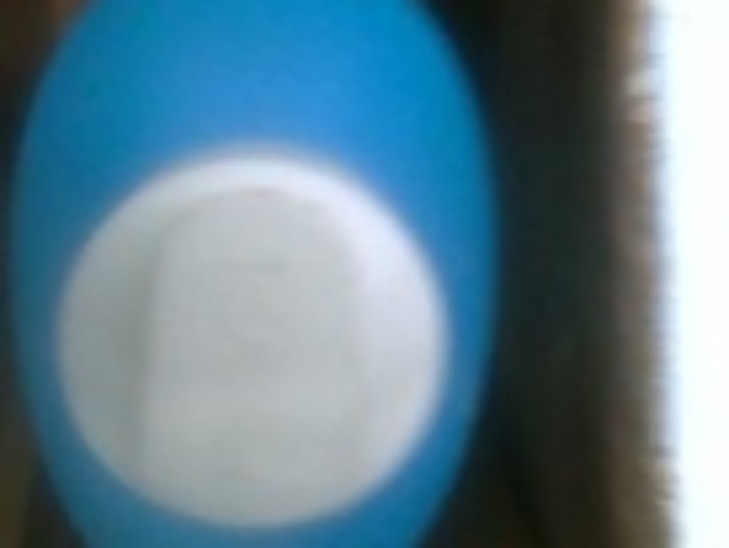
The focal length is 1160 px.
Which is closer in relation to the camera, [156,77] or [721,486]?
[156,77]

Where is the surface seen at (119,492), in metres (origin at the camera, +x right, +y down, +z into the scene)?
(-0.027, 0.024, 0.126)

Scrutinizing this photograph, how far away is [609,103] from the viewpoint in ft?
0.42

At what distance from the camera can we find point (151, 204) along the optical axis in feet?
0.38

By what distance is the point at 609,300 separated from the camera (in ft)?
0.45

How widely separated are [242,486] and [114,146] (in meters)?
0.04

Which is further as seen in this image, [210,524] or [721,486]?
[721,486]

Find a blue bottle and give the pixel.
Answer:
(258, 268)

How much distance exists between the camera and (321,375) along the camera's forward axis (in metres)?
0.12

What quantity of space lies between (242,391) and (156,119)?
0.098 ft

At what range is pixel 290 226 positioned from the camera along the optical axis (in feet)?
0.39

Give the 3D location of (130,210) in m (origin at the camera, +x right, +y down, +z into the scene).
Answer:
(-0.024, -0.006, 0.116)

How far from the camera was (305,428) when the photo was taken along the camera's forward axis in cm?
12.3

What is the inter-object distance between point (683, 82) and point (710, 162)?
0.94 inches

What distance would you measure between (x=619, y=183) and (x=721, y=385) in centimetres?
23.0

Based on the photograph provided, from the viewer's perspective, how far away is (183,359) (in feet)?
0.39

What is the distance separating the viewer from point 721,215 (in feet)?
1.09
